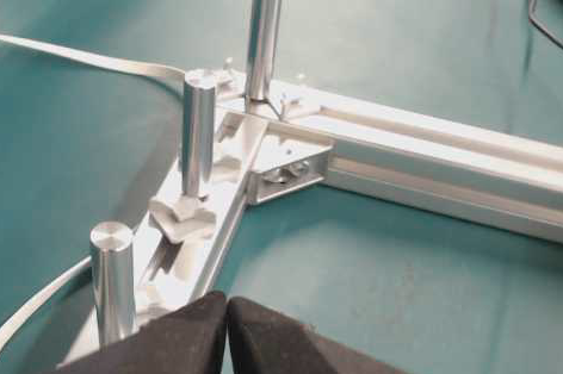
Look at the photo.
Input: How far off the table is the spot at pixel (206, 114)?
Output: 7.1 centimetres.
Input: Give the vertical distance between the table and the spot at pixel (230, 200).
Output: 3.0 centimetres.
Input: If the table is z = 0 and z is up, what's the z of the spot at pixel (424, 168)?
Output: 2.4 centimetres.
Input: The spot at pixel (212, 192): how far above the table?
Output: 3.2 centimetres.
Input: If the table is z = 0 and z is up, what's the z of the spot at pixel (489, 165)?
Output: 3.1 centimetres.
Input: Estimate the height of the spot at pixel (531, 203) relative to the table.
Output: 1.9 centimetres.
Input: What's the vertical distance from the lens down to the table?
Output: 23.1 centimetres.
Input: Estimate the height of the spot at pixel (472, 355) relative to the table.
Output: 0.0 centimetres.
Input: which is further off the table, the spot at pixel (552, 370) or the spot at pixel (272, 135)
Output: The spot at pixel (272, 135).
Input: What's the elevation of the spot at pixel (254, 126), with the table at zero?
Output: 3.0 centimetres.
